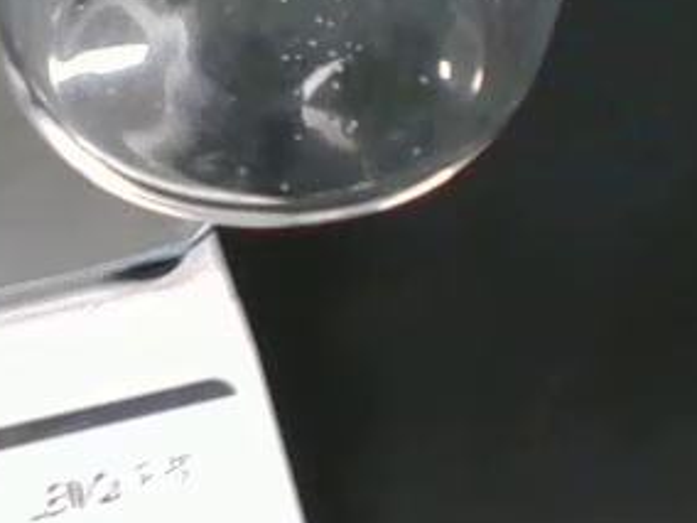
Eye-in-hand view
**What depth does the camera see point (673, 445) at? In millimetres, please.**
419 millimetres.

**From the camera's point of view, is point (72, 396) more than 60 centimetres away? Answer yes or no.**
No.

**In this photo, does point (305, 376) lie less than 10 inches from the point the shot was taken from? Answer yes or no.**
No.

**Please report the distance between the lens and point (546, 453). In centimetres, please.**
41.9 centimetres.

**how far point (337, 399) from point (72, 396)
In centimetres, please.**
9.1 centimetres.

